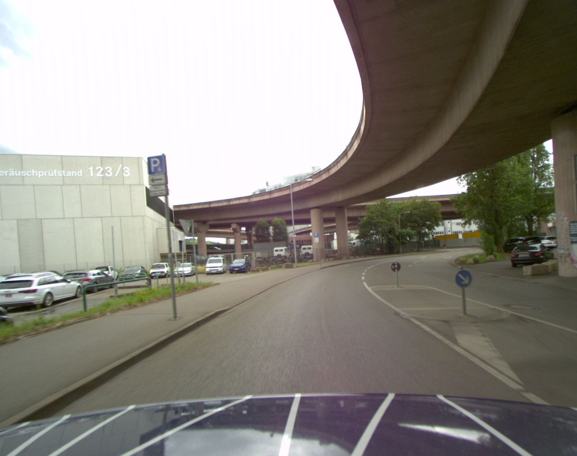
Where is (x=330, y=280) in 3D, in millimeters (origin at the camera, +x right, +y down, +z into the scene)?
(2404, 3003, 15364)

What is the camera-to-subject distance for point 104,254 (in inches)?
1501

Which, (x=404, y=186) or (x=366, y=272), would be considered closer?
(x=366, y=272)

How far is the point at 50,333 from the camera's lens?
5.86 metres

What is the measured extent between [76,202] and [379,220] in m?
47.2

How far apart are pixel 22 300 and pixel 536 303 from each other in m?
18.6

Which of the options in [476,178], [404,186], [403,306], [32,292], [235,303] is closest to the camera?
[403,306]

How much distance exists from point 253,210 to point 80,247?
29.8 meters

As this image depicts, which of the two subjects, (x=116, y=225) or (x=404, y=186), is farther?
(x=116, y=225)

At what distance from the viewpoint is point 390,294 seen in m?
10.0

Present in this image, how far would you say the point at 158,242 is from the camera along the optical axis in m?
44.9

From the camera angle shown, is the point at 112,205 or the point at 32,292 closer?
the point at 32,292

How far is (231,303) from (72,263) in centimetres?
3877

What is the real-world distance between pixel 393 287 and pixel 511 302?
15.4 ft

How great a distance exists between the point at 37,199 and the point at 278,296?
41921 mm

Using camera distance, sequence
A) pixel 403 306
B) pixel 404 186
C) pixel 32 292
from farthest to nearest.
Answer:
pixel 404 186
pixel 32 292
pixel 403 306

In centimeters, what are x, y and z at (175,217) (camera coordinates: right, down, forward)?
(-2782, -231, 7026)

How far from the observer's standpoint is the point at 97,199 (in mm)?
38724

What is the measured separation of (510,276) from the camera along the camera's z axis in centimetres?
1373

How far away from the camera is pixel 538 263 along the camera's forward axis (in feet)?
52.3

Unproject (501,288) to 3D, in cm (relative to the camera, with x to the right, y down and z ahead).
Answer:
(850, 242, 1052)

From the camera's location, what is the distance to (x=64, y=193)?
1495 inches

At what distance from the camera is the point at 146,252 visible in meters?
39.3
